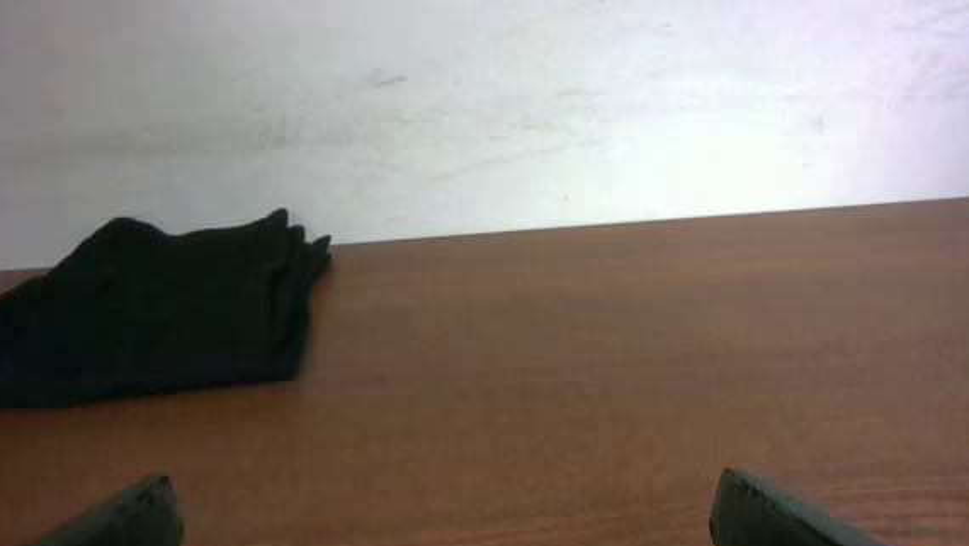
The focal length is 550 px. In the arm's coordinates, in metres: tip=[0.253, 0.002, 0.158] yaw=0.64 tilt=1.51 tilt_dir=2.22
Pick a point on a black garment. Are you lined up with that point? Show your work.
Black garment: at (164, 313)
Spot straight below the gripper: below the picture
Error right in the picture ≈ -0.256 m
Error up in the picture ≈ 0.339 m
Picture right, in the arm's axes = (cos(yaw), sin(yaw)) = (cos(0.64), sin(0.64)) = (0.802, 0.597)
Picture up, in the arm's axes = (-sin(yaw), cos(yaw)) = (-0.597, 0.802)
Move = error right × picture right + error up × picture up = -0.256 × (0.802, 0.597) + 0.339 × (-0.597, 0.802) = (-0.408, 0.119) m
New position = tip + move = (0.253, 0.002) + (-0.408, 0.119) = (-0.155, 0.121) m
Distance to move = √((-0.408)² + 0.119²) = 0.425 m
Lined up (within 0.02 m)? 0.425 ≥ 0.02, so no
